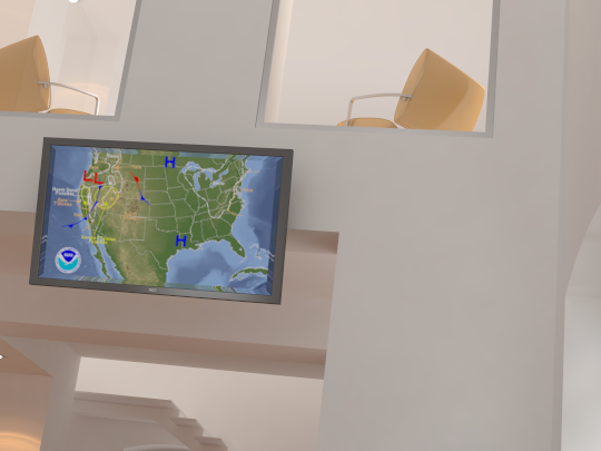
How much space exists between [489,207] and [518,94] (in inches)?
27.3

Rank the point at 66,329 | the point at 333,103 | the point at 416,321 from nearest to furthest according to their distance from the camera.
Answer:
the point at 416,321 < the point at 333,103 < the point at 66,329

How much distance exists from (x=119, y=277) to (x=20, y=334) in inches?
135

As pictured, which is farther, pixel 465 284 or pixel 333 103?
pixel 333 103

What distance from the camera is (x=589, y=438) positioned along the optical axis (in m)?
4.50

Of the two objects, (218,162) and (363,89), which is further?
(363,89)

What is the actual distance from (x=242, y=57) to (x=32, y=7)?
1.41 m

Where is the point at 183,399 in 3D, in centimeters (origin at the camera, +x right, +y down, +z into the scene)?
(-139, 206, 1159)

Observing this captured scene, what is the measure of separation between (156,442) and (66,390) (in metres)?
1.65

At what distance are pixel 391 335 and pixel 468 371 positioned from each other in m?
0.42

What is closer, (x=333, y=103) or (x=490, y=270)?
(x=490, y=270)

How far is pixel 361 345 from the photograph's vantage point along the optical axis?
5066 mm

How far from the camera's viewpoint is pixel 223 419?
11.5 meters

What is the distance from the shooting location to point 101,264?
5.27 m

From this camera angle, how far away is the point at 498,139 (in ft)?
17.8

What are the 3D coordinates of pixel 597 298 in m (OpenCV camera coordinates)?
(1.39, 0.35, 4.74)

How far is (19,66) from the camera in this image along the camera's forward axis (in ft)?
19.5

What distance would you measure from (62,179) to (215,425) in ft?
21.7

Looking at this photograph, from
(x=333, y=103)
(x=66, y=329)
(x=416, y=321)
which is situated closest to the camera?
(x=416, y=321)

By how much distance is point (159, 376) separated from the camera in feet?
38.5

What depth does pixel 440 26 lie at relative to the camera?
5767 millimetres

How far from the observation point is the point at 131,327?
25.6 ft

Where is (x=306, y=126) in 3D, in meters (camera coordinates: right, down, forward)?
(0.03, -0.55, 5.59)
